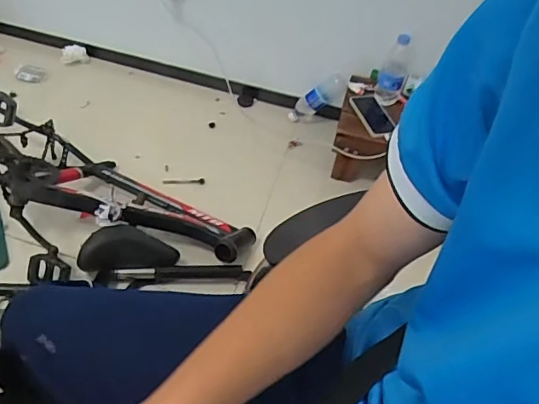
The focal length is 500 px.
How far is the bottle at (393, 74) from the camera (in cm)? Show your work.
Endpoints: (408, 34), (382, 105)
Physical span ≈ 21.1 cm
Apparent span = √((408 − 382)² + (105 − 34)²) = 76 px
Depth = focal length × physical span ÷ apparent span = 500 × 21.1 ÷ 76 = 138.8 cm
